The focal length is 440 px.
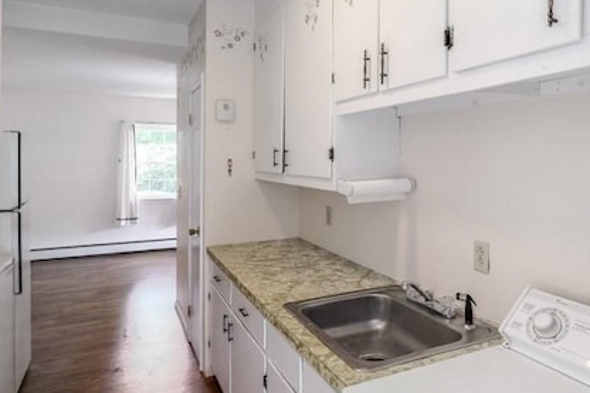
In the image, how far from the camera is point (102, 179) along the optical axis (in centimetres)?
679

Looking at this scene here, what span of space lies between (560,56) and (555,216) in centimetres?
53

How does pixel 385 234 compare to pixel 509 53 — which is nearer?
pixel 509 53

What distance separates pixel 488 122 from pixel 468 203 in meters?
0.29

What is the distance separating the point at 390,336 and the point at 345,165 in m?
0.70

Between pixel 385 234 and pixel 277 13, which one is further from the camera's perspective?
pixel 277 13

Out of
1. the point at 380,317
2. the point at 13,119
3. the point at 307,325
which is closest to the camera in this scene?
the point at 307,325

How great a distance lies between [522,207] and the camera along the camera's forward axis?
1272mm

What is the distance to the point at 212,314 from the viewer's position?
9.47 ft

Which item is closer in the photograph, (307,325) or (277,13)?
(307,325)

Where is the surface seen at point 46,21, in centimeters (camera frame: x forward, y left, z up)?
(318, 168, 120)

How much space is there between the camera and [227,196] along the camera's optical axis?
2909mm

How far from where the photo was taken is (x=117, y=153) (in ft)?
22.3

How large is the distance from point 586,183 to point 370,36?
0.85 m

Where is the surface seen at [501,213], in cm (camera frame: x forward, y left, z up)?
(135, -67, -6)

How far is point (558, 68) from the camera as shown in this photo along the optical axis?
83 centimetres

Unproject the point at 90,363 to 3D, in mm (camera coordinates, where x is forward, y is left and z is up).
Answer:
(3329, 1385, -1142)

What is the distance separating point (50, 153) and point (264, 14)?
16.3 ft

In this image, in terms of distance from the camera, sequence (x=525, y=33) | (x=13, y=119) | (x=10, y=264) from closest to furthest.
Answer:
(x=525, y=33) → (x=10, y=264) → (x=13, y=119)

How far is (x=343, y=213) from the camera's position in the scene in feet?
7.89

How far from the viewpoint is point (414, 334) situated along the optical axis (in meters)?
1.61

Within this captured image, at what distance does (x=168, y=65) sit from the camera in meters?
4.55

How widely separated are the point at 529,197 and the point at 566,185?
12 centimetres
